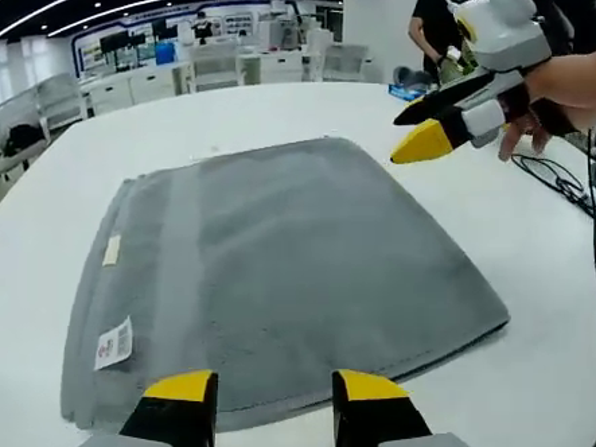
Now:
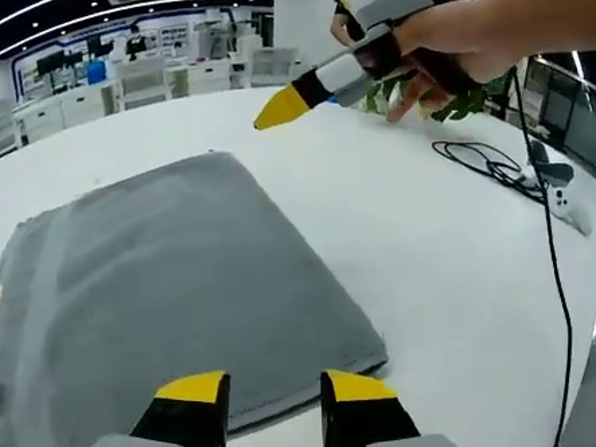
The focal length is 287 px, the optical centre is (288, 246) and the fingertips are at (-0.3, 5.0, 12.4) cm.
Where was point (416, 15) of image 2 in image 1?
[542, 66]
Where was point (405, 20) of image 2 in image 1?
[533, 70]
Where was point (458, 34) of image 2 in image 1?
[575, 90]
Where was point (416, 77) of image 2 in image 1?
[524, 116]
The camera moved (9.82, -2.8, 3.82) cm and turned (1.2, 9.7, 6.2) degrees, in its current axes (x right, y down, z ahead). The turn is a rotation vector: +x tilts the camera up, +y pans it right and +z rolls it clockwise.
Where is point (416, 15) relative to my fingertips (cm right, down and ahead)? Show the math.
Same point in image 1: (542, 66)
Lens distortion: too large to triangulate
Depth by eye: about 14.3 cm
Right of the camera: about 9.4 cm
Down from the camera: about -17.0 cm
Offset = (right, down, depth) - fingertips = (9.4, -17.0, 14.3) - (-0.3, 5.0, 12.4) = (9.7, -22.0, 1.9) cm
Between the fingers? no
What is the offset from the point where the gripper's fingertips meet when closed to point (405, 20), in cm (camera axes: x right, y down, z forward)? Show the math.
Same point in image 1: (533, 70)
Lens distortion: too large to triangulate
Depth by eye: about 14.9 cm
Right of the camera: about 8.7 cm
Down from the camera: about -16.7 cm
Offset = (right, down, depth) - fingertips = (8.7, -16.7, 14.9) - (-0.3, 5.0, 12.4) = (9.0, -21.7, 2.5) cm
Between the fingers? no
